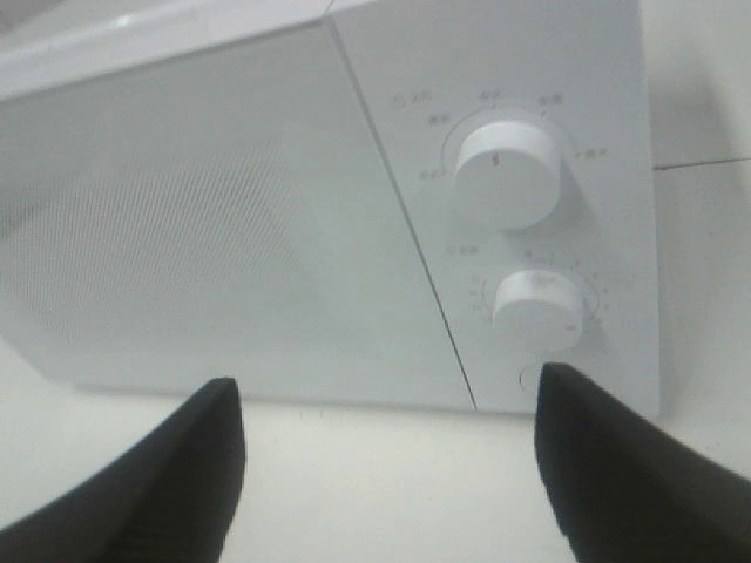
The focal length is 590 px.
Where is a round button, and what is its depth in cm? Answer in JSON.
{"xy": [507, 176], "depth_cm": 19.4}
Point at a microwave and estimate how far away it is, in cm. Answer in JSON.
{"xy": [350, 202], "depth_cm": 23.3}
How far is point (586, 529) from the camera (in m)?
0.08
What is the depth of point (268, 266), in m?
0.27
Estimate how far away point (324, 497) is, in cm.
32.2
